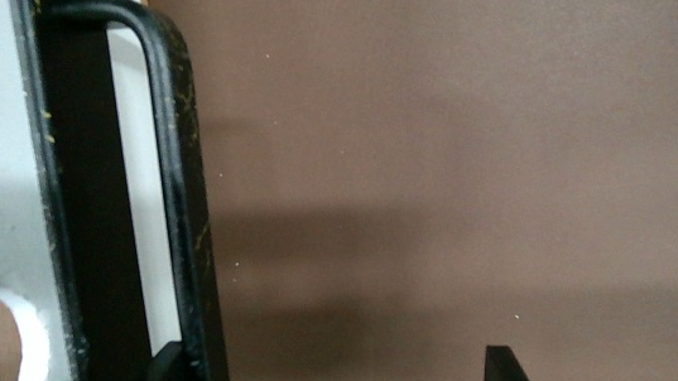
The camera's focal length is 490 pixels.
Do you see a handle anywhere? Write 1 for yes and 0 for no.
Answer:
1
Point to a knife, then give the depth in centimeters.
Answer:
no knife in this image
